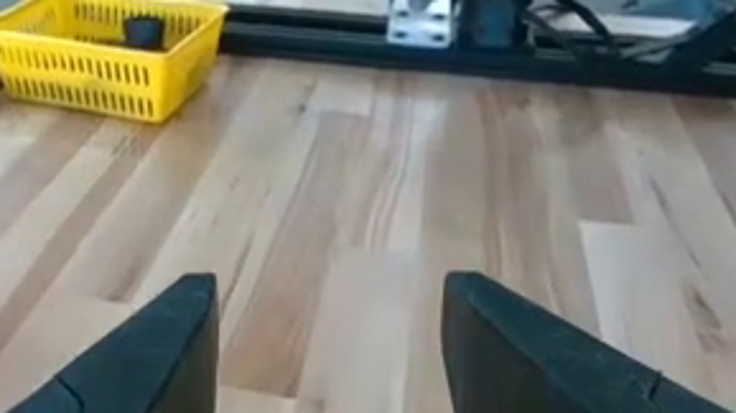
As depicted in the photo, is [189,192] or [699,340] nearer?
[699,340]

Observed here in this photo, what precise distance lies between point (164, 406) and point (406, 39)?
622 mm

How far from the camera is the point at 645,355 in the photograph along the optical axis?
1.289ft

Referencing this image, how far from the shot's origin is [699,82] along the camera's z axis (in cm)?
65.3

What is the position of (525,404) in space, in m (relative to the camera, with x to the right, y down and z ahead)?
(0.015, 0.019, 0.083)

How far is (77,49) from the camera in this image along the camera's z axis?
531 mm

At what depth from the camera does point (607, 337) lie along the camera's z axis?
0.40 metres

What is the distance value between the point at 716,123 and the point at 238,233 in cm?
36.3

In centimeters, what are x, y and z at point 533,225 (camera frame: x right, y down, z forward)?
(9.1, 1.0, 48.1)

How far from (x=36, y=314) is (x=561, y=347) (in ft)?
1.13

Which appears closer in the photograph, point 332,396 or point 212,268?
point 332,396

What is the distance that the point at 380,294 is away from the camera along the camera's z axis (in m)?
0.42

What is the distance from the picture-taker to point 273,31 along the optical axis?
674mm

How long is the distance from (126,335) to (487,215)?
414 mm

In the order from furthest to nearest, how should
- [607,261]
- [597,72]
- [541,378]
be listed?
[597,72], [607,261], [541,378]

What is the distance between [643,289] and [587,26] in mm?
324

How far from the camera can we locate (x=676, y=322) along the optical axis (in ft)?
1.36

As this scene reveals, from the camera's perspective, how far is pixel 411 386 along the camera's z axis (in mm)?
362

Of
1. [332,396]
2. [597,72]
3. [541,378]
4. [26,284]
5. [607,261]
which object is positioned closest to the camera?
[541,378]

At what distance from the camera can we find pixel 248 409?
34.1 cm

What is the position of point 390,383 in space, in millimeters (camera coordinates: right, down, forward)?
(9, 76, 363)

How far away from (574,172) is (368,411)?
255mm
